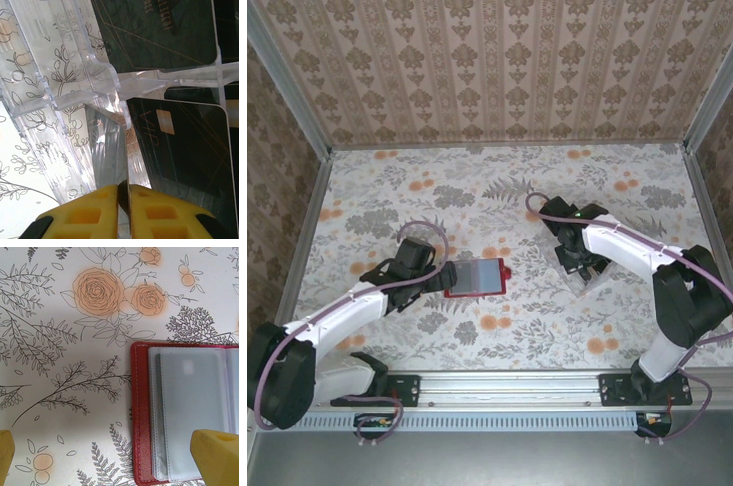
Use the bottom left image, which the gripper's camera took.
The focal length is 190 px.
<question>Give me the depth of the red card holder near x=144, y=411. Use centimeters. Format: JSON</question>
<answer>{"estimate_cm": 14.3}</answer>
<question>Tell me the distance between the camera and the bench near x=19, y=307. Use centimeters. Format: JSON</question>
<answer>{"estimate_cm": 13.3}</answer>
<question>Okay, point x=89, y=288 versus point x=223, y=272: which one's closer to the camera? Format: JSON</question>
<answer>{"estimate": "point x=89, y=288"}</answer>
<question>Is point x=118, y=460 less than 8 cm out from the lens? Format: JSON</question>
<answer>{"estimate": false}</answer>
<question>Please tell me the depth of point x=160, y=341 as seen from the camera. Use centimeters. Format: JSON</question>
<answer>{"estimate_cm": 15.9}</answer>
